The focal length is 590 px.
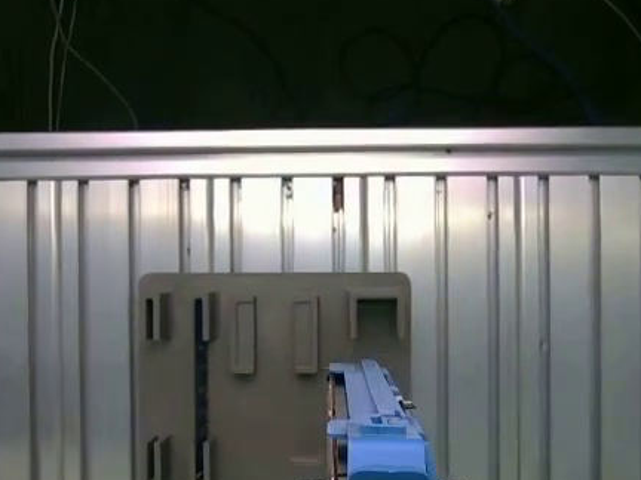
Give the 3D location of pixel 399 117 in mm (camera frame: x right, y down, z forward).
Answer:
(172, -263, 1291)

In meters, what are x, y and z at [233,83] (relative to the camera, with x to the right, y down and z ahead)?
(-0.188, -0.339, 1.313)

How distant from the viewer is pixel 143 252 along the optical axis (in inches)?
18.16

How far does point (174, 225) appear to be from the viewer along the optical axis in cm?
46.2

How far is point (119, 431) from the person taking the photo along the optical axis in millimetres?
452

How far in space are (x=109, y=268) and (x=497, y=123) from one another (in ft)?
3.36

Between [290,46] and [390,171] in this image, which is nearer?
[390,171]

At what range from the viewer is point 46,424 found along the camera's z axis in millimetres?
454

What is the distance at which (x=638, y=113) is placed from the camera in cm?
127.4

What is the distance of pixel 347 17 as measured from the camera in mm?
1312

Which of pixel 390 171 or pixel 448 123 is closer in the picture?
pixel 390 171

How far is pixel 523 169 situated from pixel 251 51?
98.1cm

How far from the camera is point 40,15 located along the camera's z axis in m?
1.35

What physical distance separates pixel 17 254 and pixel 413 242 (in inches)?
12.17

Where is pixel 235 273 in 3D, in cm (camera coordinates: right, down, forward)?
(-6.5, 2.6, 45.1)

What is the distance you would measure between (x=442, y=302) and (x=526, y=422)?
0.11m

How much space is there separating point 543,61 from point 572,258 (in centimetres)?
97.4

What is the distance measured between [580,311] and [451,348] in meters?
0.10

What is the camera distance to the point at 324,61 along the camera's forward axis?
1.31 meters

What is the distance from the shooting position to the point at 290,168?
0.46 meters
